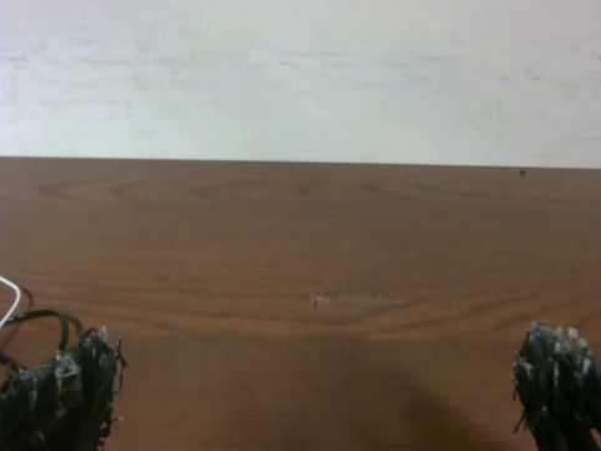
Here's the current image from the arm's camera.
**Depth reading at pixel x=128, y=219 (mm)? Answer in JSON.**
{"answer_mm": 457}

**Camera distance of pixel x=124, y=367 (mm)? Answer in JSON.**
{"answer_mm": 285}

**Along the viewing direction, how far away is pixel x=391, y=165 (mm)? Answer in JSON.**
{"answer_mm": 590}

**What's the distance from my viewpoint to pixel x=426, y=237 (mm)? Answer in JSON.**
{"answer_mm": 428}

**Is pixel x=577, y=363 further back in the scene than pixel x=74, y=93? Answer in JSON.**
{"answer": false}

**please estimate depth for pixel x=185, y=186
[mm] Answer in JSON.**
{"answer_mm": 533}

